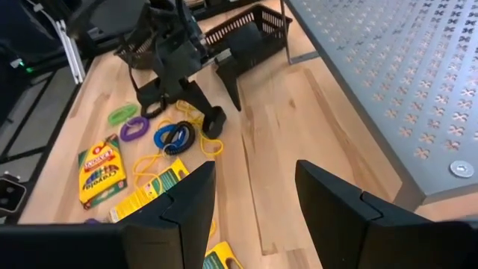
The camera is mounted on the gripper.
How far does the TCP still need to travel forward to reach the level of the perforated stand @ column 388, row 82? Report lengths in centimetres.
7.9 centimetres
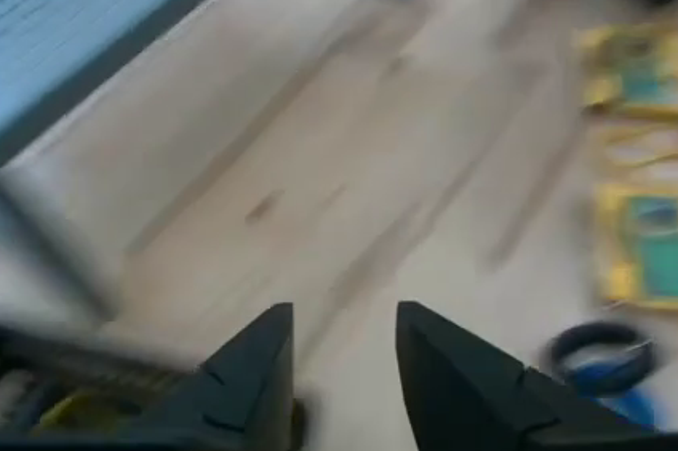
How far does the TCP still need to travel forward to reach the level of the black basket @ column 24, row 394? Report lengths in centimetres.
9.1 centimetres
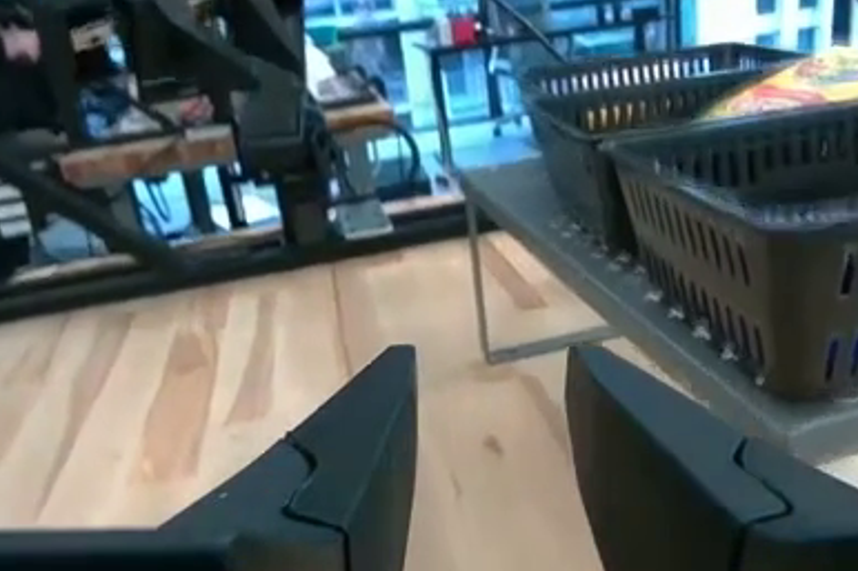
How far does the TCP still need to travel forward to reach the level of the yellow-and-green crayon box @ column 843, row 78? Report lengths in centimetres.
21.2 centimetres
